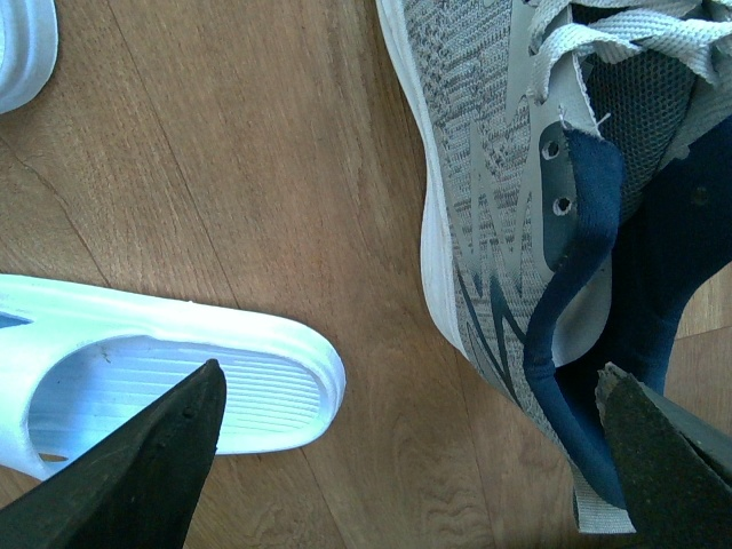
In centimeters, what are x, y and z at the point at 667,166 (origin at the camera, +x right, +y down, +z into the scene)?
(8.5, -3.2, 12.6)

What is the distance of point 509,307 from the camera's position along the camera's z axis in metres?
0.15

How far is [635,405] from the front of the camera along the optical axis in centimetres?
8.6

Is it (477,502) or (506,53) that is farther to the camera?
(477,502)

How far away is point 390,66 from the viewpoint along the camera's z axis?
196 mm

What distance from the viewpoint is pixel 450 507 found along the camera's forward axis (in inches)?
12.70

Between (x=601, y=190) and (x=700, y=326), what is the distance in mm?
216

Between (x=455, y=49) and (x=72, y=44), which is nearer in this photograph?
(x=455, y=49)

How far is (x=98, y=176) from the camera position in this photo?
207 millimetres

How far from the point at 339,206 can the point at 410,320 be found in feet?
0.25

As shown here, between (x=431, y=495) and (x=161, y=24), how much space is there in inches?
12.37

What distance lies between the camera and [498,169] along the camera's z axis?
13.6 cm

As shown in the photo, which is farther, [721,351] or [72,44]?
[721,351]

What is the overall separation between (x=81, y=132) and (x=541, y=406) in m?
0.22

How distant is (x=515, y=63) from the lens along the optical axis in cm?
12.3

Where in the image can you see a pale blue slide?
(230,366)

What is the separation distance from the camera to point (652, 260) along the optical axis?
0.14m

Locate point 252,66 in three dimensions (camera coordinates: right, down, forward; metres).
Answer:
(-0.048, -0.091, 0.193)
